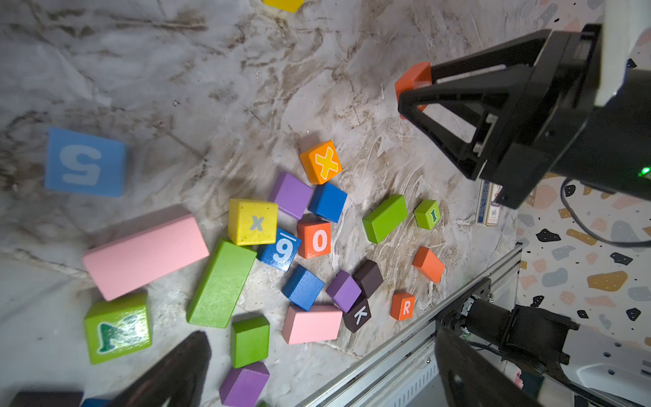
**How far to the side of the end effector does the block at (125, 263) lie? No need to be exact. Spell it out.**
left twelve centimetres

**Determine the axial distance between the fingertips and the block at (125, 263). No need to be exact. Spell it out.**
five centimetres

